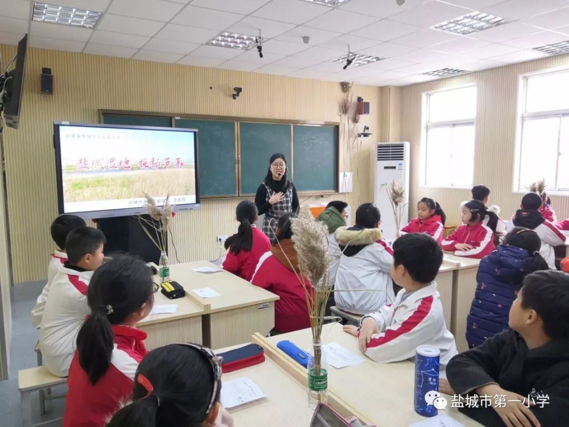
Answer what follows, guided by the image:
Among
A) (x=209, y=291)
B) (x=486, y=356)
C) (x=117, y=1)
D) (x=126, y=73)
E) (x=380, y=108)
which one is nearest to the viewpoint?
(x=486, y=356)

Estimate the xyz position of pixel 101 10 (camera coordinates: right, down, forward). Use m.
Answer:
(-1.73, -1.92, 3.80)

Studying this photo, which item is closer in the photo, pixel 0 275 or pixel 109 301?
pixel 109 301

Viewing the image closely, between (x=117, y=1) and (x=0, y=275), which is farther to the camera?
(x=117, y=1)

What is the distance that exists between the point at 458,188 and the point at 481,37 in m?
2.78

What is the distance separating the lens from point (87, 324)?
1.23 metres

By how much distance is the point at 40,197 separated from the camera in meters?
5.09

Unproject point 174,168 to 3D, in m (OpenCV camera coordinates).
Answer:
(-1.44, -0.59, 5.27)

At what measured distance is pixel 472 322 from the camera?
2607 millimetres

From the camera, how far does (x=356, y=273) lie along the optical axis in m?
2.71

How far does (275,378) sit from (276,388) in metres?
0.07

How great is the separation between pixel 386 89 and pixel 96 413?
755cm

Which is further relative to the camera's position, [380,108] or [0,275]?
[380,108]

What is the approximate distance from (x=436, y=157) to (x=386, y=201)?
1.21m

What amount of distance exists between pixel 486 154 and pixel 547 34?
84.7 inches

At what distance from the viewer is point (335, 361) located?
163 centimetres

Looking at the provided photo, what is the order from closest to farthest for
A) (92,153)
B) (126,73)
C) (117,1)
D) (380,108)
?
(117,1), (92,153), (126,73), (380,108)

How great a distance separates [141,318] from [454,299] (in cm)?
291

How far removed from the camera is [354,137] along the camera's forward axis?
750cm

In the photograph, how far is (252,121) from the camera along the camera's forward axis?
6.34m

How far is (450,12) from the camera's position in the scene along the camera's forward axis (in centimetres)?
396

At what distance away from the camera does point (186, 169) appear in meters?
5.36

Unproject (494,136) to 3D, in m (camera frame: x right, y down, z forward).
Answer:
(3.27, -1.20, 6.28)
